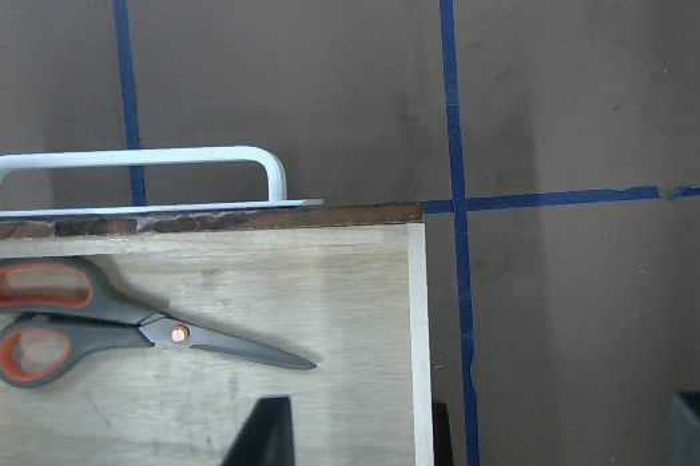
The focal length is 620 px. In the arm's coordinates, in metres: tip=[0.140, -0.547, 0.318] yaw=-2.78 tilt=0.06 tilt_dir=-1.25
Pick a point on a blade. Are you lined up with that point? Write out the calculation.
Blade: pixel (162, 329)
Where the gripper would land: (446, 241)
Offset right in the image ~ -0.170 m
Offset up in the image ~ -0.034 m
Image right, in the arm's axes = (cos(yaw), sin(yaw)) = (cos(-2.78), sin(-2.78)) = (-0.935, -0.354)
Image up, in the arm's axes = (-sin(yaw), cos(yaw)) = (0.354, -0.935)
Move = offset right * image right + offset up * image up = -0.170 * (-0.935, -0.354) + (-0.034) * (0.354, -0.935) = (0.147, 0.092) m
New position = tip + move = (0.140, -0.547) + (0.147, 0.092) = (0.287, -0.455) m
Distance to move = sqrt(0.147**2 + 0.092**2) = 0.173 m
Lined up (within 0.02 m)? 0.173 >= 0.02, so no
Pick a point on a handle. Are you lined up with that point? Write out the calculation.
Handle: pixel (40, 346)
Where the gripper would land: (446, 241)
Offset right in the image ~ -0.242 m
Offset up in the image ~ -0.043 m
Image right, in the arm's axes = (cos(yaw), sin(yaw)) = (cos(-2.78), sin(-2.78)) = (-0.935, -0.354)
Image up, in the arm's axes = (-sin(yaw), cos(yaw)) = (0.354, -0.935)
Move = offset right * image right + offset up * image up = -0.242 * (-0.935, -0.354) + (-0.043) * (0.354, -0.935) = (0.211, 0.126) m
New position = tip + move = (0.140, -0.547) + (0.211, 0.126) = (0.351, -0.421) m
Distance to move = sqrt(0.211**2 + 0.126**2) = 0.246 m
Lined up (within 0.02 m)? 0.246 >= 0.02, so no
